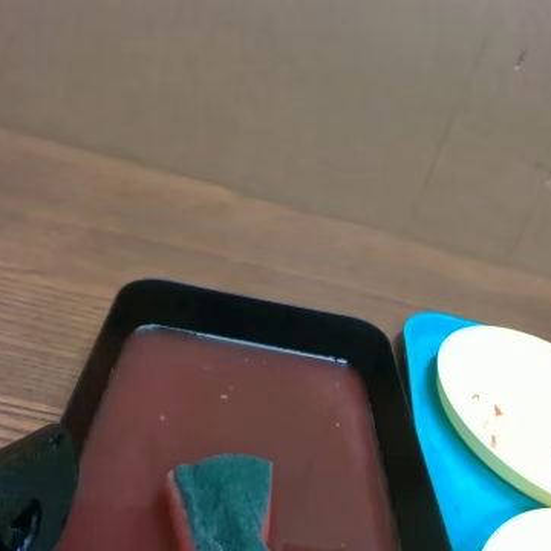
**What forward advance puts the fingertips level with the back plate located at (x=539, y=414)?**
about 235 millimeters

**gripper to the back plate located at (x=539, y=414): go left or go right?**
right

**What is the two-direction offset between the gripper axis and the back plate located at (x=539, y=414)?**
175 millimeters right / 198 millimeters down

